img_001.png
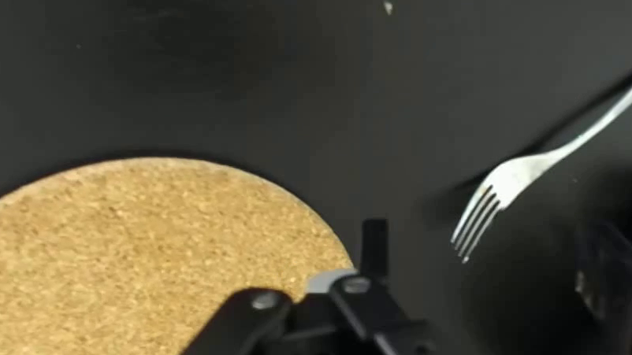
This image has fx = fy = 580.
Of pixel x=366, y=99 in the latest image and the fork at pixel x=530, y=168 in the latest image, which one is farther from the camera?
The fork at pixel x=530, y=168 in the latest image.
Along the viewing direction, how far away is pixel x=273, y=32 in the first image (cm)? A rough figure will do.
Approx. 21 centimeters.
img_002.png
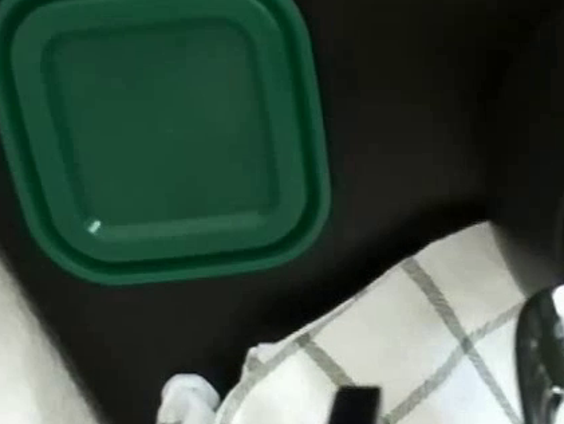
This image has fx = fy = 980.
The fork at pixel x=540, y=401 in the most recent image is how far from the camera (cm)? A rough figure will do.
Approx. 30 centimeters.
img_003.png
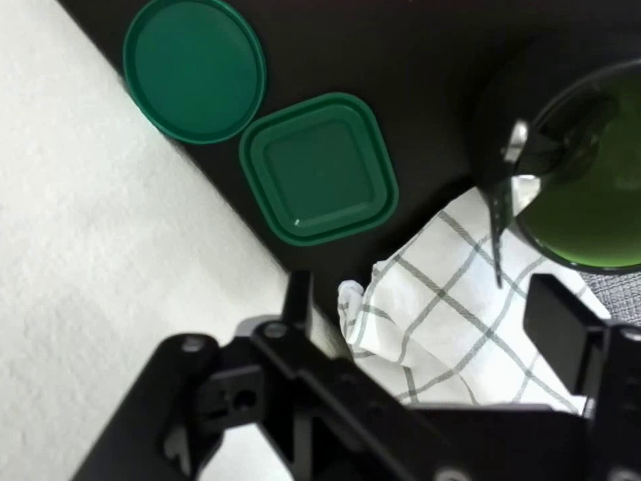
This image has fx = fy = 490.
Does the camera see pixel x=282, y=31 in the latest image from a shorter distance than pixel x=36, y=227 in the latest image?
No.
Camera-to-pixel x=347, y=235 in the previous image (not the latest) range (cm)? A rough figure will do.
Approx. 31 centimeters.
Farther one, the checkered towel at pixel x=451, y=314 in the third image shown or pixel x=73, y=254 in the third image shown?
The checkered towel at pixel x=451, y=314 in the third image shown.
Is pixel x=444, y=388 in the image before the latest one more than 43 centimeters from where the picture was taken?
No.
